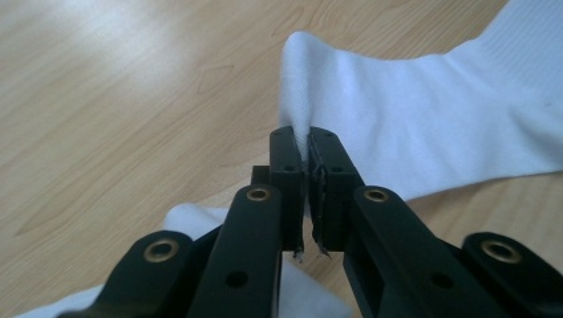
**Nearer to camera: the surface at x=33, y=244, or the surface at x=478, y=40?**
The surface at x=33, y=244.

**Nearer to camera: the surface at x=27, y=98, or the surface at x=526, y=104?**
The surface at x=526, y=104.

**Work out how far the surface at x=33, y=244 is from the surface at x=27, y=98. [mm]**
103 mm.

